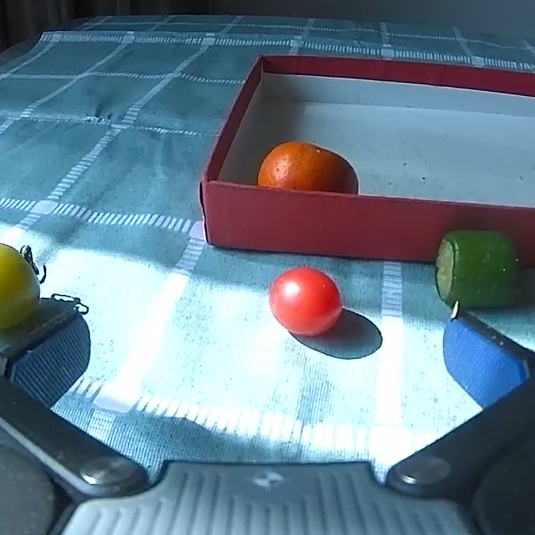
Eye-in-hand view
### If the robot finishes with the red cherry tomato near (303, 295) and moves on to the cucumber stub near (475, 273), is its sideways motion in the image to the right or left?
right

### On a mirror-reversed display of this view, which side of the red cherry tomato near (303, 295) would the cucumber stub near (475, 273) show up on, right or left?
left

